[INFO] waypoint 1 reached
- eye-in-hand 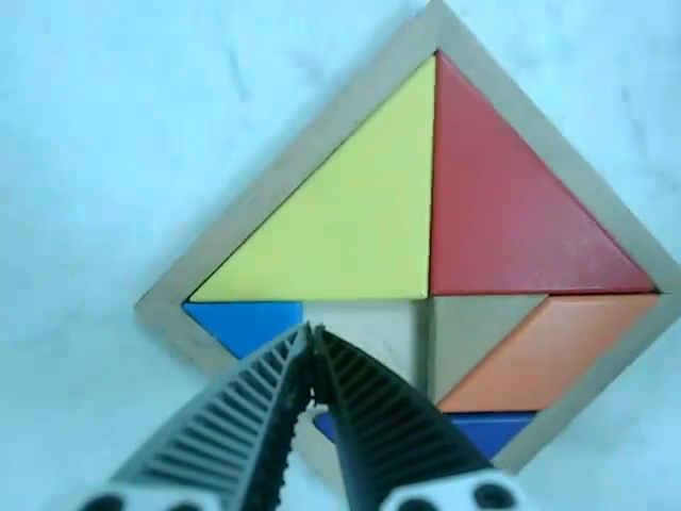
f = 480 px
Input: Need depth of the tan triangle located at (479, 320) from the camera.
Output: about 14.7 centimetres
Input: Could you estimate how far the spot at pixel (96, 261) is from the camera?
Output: about 14.6 centimetres
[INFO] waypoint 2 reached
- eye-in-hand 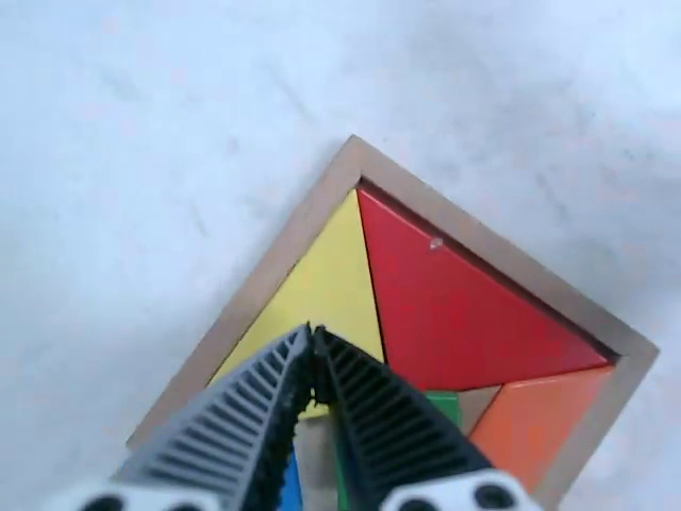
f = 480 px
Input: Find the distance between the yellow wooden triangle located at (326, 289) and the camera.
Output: about 15.4 centimetres
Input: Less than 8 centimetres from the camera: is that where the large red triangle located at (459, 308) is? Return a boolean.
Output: false
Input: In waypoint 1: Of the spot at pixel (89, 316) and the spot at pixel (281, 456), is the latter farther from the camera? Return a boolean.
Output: false
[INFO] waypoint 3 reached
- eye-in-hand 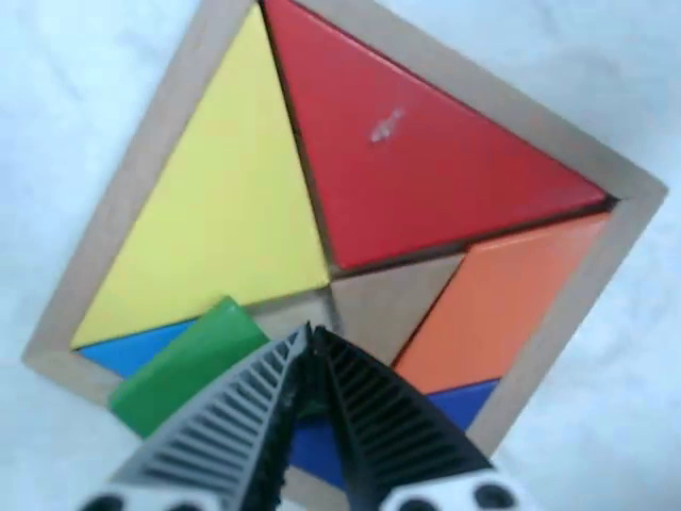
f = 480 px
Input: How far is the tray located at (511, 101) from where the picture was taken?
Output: about 11.8 centimetres
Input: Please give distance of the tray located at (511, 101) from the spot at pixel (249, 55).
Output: about 6.5 centimetres
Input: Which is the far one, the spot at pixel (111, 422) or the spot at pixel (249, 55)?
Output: the spot at pixel (111, 422)
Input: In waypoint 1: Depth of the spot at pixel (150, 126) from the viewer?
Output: about 14.3 centimetres
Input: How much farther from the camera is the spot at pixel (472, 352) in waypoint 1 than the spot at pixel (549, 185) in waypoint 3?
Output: 2.8 centimetres
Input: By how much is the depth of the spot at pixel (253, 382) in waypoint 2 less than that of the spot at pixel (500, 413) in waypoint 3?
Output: 2.7 centimetres
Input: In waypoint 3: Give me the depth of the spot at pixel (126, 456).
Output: about 14.0 centimetres
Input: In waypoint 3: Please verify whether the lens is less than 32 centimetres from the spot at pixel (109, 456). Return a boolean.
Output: true
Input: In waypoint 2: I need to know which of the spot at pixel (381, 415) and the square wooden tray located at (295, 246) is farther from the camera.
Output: the square wooden tray located at (295, 246)
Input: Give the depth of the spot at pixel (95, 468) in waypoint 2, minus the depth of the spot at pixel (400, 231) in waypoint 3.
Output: 3.6 centimetres
